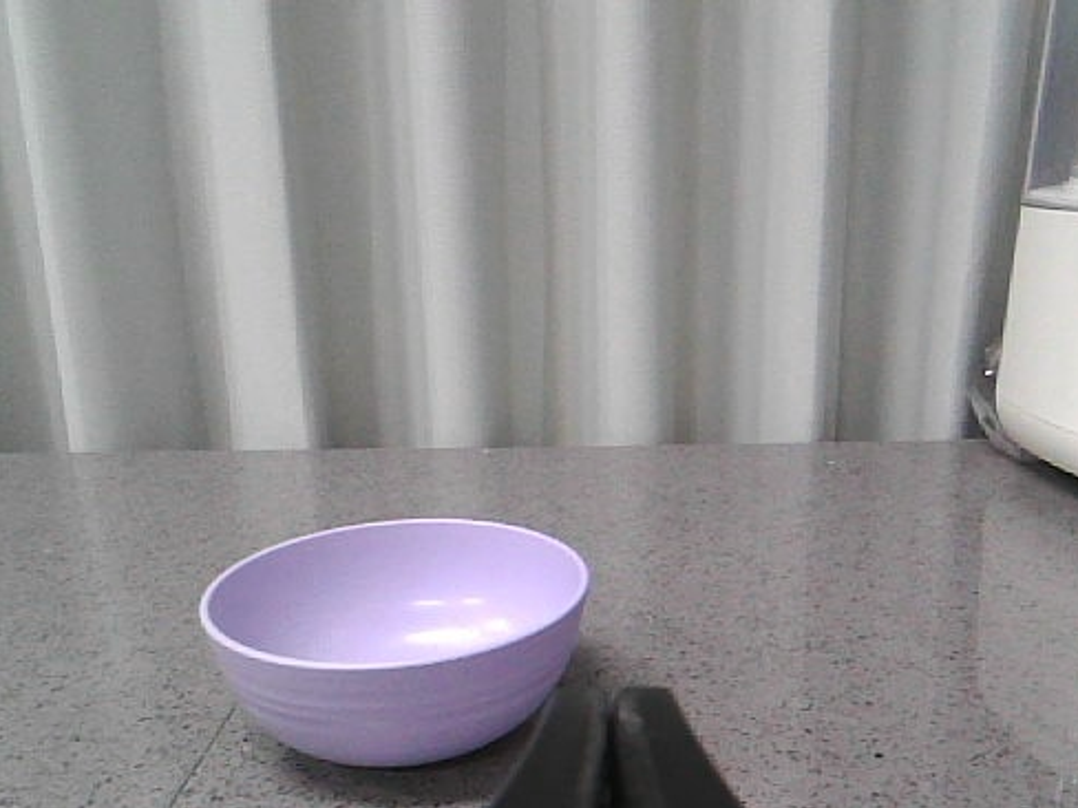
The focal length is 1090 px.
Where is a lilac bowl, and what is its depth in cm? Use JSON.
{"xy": [376, 641], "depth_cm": 44.0}
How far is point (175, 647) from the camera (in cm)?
48.1
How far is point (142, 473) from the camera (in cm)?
74.0
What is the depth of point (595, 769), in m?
0.097
